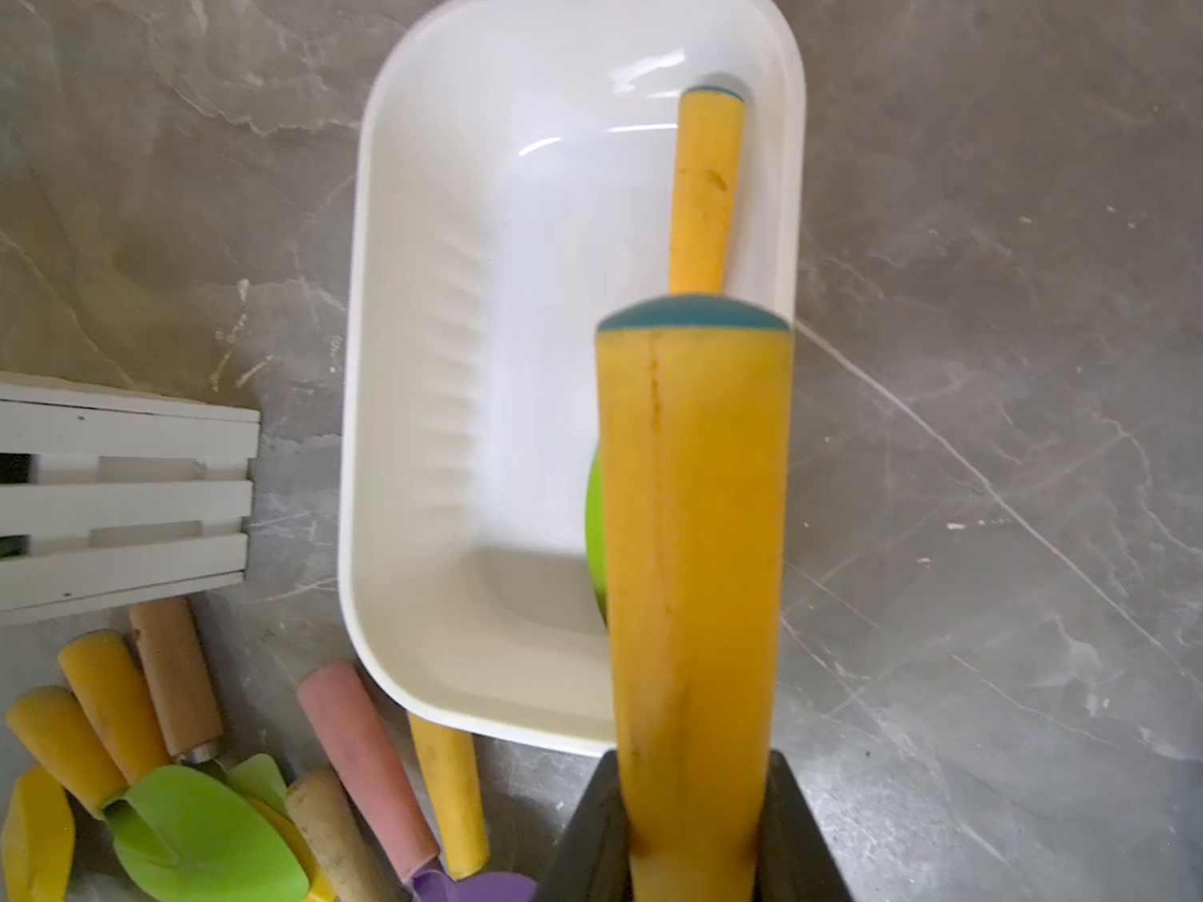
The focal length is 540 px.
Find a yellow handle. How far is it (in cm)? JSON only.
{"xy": [711, 116], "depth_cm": 19.9}
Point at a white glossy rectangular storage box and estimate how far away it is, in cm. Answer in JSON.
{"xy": [518, 130], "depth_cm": 24.7}
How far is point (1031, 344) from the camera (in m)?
0.21
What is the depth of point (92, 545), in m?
0.24
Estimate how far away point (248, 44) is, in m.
0.29
